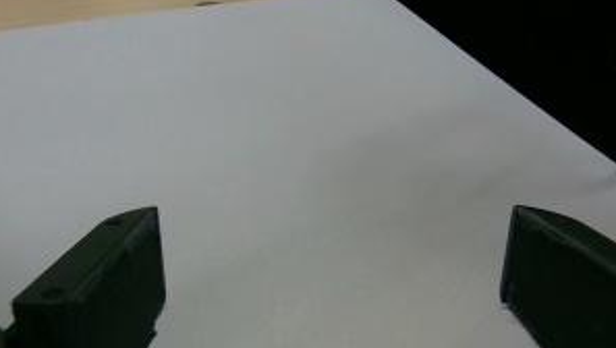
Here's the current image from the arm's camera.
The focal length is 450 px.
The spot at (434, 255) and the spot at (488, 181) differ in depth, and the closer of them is the spot at (434, 255).
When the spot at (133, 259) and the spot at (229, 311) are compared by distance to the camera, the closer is the spot at (133, 259).
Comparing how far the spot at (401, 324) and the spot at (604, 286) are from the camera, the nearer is the spot at (604, 286).
